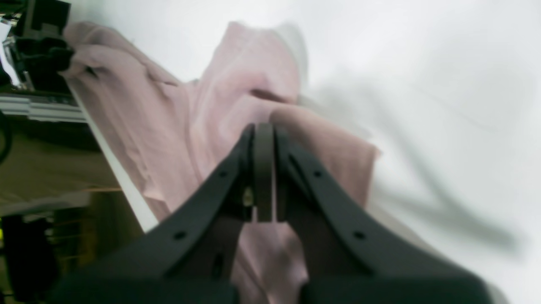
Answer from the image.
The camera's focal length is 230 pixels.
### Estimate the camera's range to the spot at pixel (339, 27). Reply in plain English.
Close to 144 mm.

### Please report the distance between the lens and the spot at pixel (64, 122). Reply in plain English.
Close to 804 mm.

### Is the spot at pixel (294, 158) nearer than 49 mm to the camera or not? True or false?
False.

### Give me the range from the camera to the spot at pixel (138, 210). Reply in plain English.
Approximately 290 mm.

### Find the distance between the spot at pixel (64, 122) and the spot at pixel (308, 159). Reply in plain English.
The distance is about 1031 mm.

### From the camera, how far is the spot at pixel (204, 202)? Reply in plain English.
It's about 72 mm away.

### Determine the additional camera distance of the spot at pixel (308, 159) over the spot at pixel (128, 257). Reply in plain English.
40 mm, approximately.

